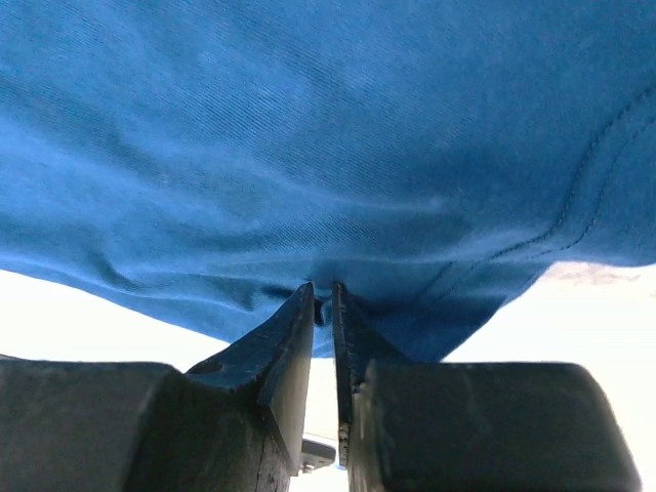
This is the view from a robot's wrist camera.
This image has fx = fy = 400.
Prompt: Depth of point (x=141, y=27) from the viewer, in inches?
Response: 3.5

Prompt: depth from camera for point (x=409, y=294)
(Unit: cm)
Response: 14.3

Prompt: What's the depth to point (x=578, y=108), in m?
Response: 0.089

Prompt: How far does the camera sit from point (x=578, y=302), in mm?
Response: 146

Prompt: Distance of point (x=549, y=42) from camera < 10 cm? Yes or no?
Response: yes

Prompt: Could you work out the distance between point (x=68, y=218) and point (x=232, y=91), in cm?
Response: 9.4

